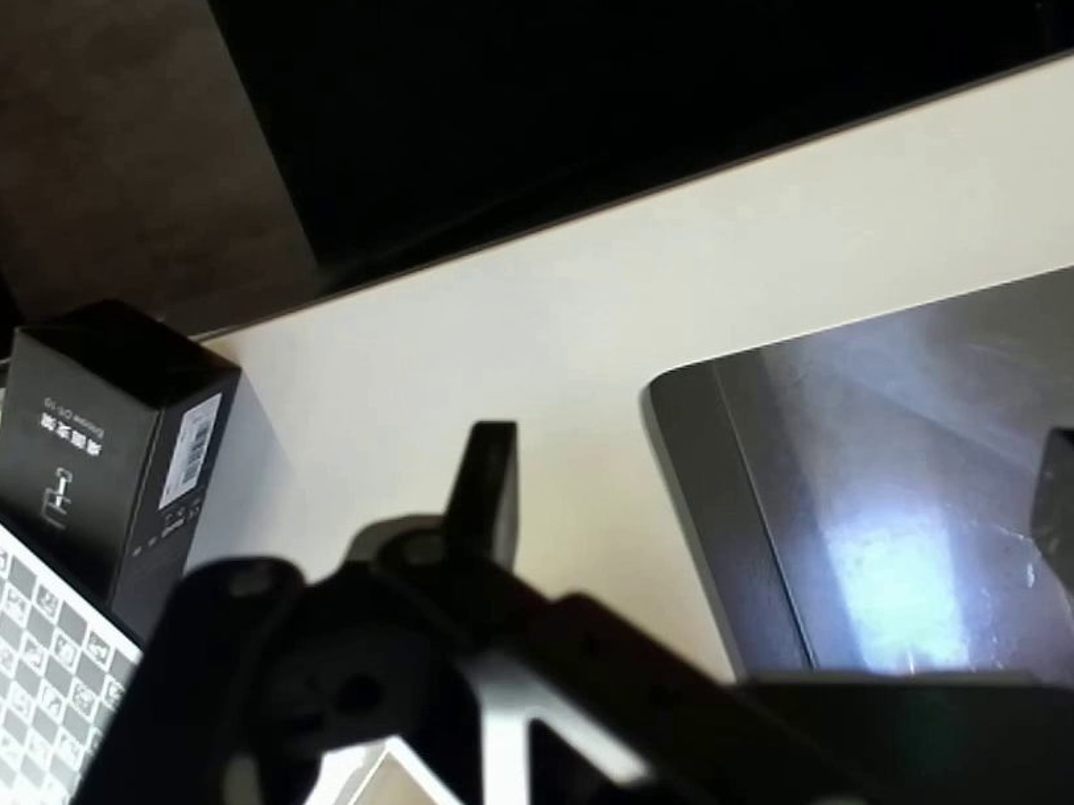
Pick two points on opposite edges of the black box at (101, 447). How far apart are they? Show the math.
Actual size: about 13.9 cm
Endpoints: (67, 569), (139, 314)
Size in the image = sqrt((139 - 67)^2 + (569 - 314)^2) = 265 px
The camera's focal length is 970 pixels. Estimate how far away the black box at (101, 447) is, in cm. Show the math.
Depth = focal length * actual size / size in the image = 970 * 13.9 / 265 = 50.9 cm
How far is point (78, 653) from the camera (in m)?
0.500
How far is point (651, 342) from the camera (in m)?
0.457
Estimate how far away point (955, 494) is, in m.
0.625
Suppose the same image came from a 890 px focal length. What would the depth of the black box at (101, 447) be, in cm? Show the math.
Depth = focal length * actual size / size in the image = 890 * 13.9 / 265 = 46.7 cm
